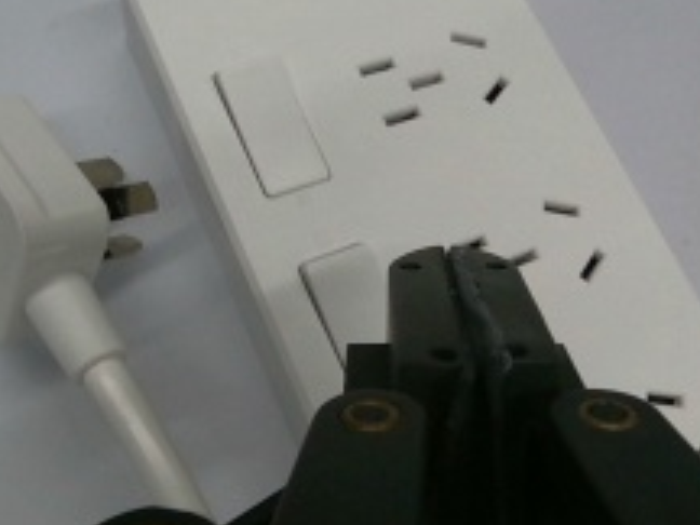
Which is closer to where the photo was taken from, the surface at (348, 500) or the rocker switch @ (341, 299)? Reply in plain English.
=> Looking at the surface at (348, 500) and the rocker switch @ (341, 299), what sits nearer the lens is the surface at (348, 500).
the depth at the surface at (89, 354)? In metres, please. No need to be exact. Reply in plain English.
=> From the lens, the surface at (89, 354) is about 0.12 metres away.
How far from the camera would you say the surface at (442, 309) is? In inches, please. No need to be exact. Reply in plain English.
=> Seen from the camera, the surface at (442, 309) lies at a depth of 3 inches.
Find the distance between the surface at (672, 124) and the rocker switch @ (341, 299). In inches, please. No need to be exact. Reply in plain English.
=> A string stretched from the surface at (672, 124) to the rocker switch @ (341, 299) would measure 5 inches.
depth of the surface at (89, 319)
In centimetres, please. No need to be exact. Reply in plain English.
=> The camera is separated from the surface at (89, 319) by 12 centimetres.
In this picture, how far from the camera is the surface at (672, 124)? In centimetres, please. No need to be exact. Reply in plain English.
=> The surface at (672, 124) has a depth from the camera of 19 centimetres.
